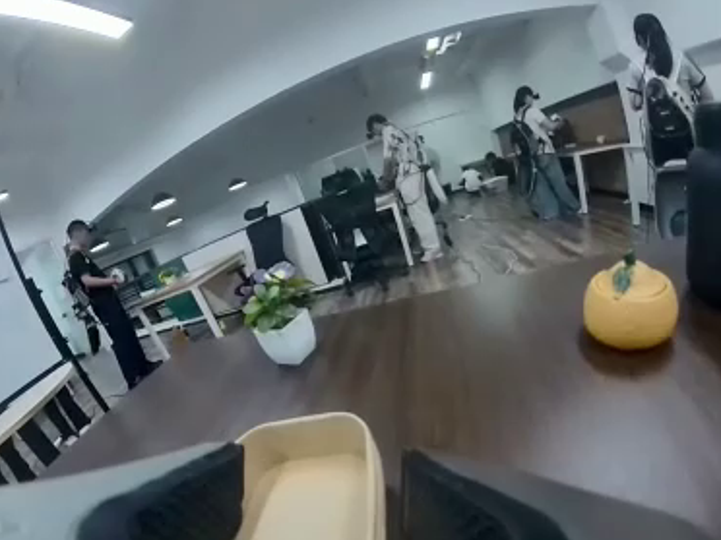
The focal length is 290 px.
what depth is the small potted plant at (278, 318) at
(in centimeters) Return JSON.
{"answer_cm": 40.9}

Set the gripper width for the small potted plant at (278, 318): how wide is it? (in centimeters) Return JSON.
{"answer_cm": 9.4}

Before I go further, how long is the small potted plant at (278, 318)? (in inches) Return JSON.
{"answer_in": 5.6}

